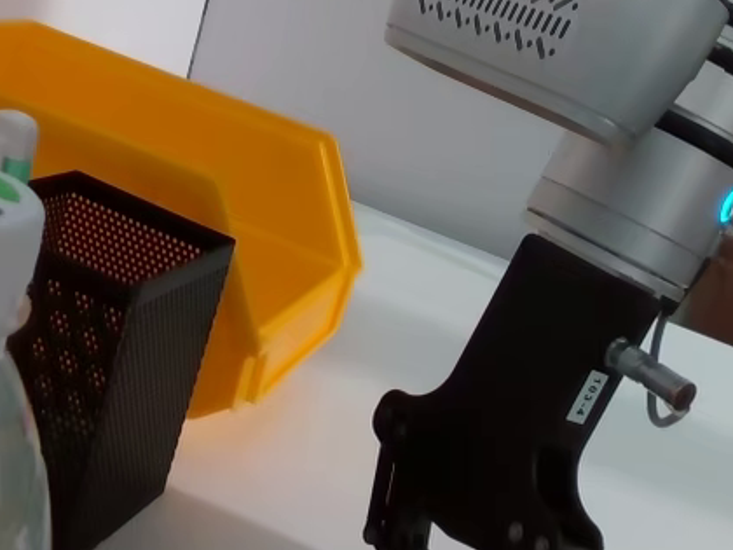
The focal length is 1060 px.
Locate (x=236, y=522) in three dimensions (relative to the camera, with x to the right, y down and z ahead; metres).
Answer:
(-0.050, 0.095, 0.412)

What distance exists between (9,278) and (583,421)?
0.21m

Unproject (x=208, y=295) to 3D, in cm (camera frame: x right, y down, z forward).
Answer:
(-5.5, 0.7, 37.2)

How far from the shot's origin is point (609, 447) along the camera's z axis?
1.896 feet

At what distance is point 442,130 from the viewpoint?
2.866 feet

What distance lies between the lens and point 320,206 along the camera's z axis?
52.8 cm

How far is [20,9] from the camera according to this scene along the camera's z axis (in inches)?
25.38

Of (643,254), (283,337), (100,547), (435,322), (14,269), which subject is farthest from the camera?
(435,322)

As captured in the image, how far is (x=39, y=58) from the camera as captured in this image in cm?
55.0

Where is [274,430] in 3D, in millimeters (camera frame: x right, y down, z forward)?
(-42, 71, 488)

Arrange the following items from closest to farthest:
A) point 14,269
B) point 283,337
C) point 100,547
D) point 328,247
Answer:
point 14,269, point 100,547, point 283,337, point 328,247

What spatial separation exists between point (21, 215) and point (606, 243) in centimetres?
20.2

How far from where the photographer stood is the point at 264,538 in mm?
408

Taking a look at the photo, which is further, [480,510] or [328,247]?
[328,247]

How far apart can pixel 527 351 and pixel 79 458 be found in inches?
5.65

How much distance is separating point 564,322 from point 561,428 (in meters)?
0.03

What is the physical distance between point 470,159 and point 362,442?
1.378ft

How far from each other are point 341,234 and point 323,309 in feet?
0.14

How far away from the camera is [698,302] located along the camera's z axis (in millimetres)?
2658

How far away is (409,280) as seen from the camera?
73.4cm

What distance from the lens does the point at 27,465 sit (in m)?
0.17

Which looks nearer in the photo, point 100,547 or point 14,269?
point 14,269

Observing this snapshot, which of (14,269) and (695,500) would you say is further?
(695,500)
